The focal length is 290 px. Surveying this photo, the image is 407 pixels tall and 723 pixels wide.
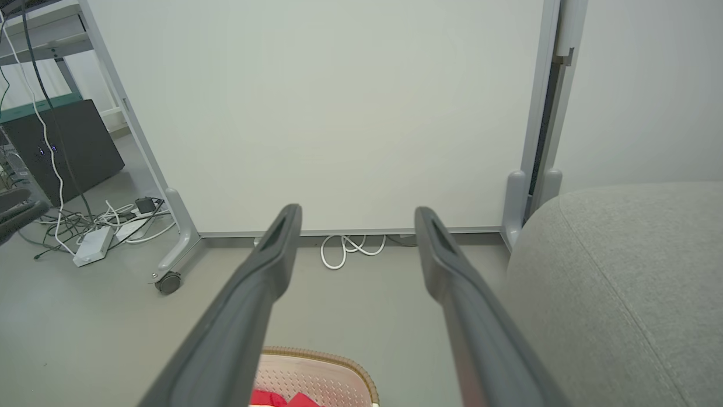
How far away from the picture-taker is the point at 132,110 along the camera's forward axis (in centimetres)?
72.0

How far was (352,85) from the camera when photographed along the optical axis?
622 mm

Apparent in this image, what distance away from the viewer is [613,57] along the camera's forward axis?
20.70 inches

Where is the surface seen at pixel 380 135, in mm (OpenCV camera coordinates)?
(44, -162, 672)

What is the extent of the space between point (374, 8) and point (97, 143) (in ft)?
6.929

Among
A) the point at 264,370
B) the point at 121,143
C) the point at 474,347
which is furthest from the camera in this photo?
the point at 121,143

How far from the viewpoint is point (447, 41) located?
0.554 metres

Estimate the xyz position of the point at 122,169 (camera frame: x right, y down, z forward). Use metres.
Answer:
(-1.696, -0.240, 1.948)

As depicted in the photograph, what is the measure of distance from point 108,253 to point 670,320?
1.445 meters

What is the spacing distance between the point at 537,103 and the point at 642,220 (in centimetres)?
37.6

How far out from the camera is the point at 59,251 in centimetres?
107.9

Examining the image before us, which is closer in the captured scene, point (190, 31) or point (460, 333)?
point (460, 333)

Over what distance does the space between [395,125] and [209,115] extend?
1.515 ft

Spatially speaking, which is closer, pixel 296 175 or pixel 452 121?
pixel 452 121

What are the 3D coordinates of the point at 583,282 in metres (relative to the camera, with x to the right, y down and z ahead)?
(0.229, 0.082, 0.287)

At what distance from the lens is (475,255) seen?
2.603 feet

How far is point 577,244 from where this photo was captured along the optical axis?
321mm

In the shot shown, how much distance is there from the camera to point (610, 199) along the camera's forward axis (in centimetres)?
35.5

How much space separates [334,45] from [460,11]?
253mm

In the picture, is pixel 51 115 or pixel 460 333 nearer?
pixel 460 333

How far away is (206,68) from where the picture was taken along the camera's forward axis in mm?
640

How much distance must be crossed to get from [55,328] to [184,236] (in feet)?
1.339

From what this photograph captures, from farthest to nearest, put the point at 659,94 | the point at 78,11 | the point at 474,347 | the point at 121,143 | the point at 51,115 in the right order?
the point at 121,143 → the point at 51,115 → the point at 78,11 → the point at 659,94 → the point at 474,347
